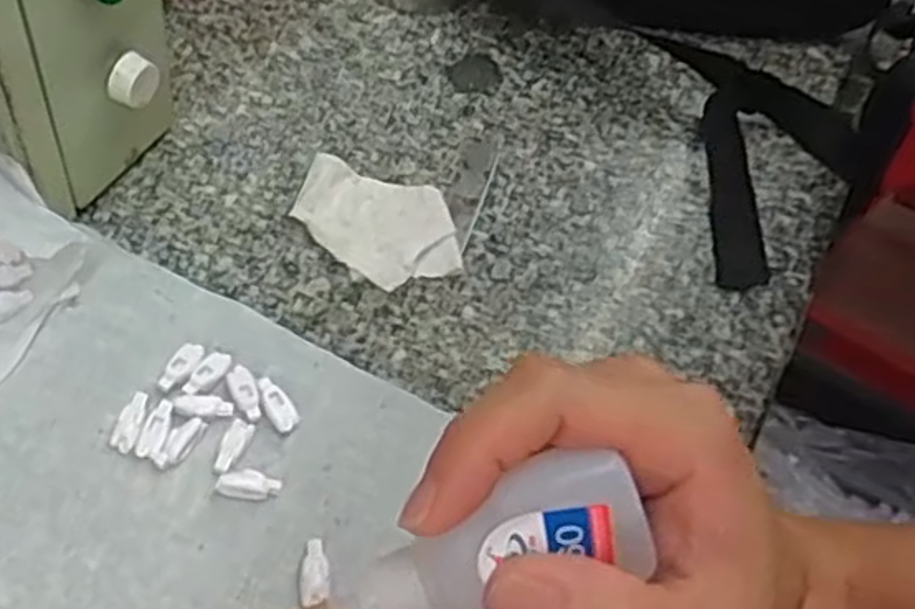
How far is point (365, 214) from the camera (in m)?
0.51
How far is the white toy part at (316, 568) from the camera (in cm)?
41.0
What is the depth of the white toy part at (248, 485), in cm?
42.8
